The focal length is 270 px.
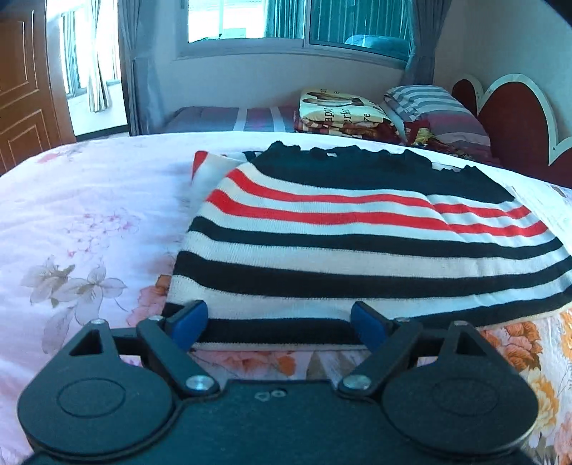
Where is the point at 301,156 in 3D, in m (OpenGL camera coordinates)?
(0.026, 0.108, -0.319)

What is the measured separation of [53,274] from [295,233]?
8.38 inches

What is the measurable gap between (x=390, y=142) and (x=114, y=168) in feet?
3.885

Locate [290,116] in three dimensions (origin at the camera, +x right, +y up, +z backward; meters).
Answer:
(0.061, 0.733, -1.411)

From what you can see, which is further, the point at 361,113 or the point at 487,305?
the point at 361,113

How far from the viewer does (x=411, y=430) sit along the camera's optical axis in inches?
1.65

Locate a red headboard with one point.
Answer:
(515, 122)

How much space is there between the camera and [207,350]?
0.143 metres

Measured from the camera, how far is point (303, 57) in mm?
1408

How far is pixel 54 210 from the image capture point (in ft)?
0.734

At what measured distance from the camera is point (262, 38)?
1.340m

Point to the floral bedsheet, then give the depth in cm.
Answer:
[82, 222], 21.7 cm

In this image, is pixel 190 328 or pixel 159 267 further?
pixel 159 267

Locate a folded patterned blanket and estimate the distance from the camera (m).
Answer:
[343, 111], 1.106 m

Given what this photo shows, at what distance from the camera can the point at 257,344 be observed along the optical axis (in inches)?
5.69

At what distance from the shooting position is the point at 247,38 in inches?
52.41

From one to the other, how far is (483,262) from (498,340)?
0.078m

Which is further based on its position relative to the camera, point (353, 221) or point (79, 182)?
point (79, 182)

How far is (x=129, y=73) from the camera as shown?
3.923 feet

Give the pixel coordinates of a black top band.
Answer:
(351, 170)

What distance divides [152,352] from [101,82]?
3.622 meters

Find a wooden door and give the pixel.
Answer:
(25, 89)
